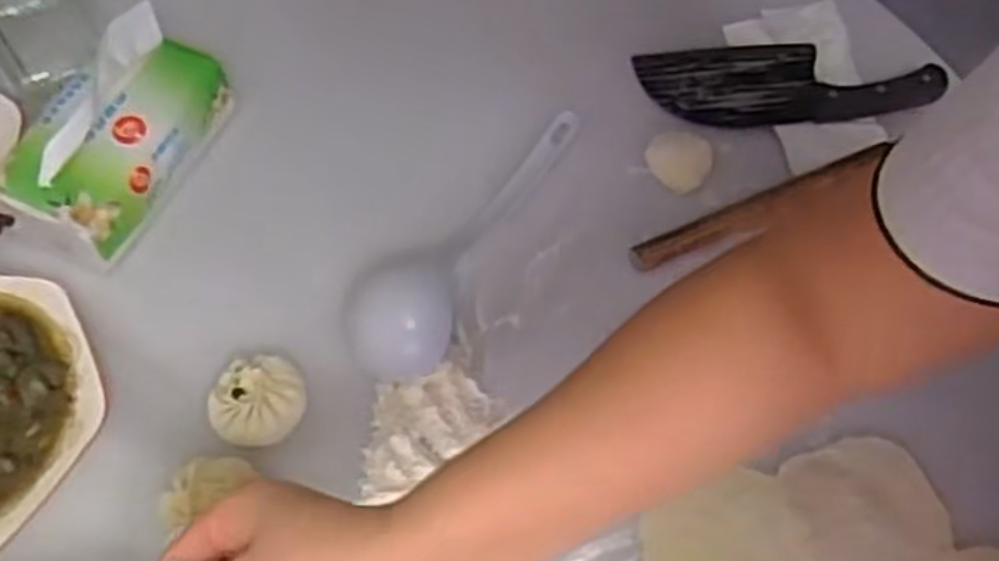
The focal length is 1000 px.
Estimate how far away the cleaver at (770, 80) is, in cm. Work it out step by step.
Endpoints: (645, 92), (947, 74)
True size ~ 25.2 cm
Size in the image = sqrt((947 - 645)**2 + (92 - 74)**2) = 303 px
Distance = focal length * true size / size in the image = 1000 * 25.2 / 303 = 83.2 cm
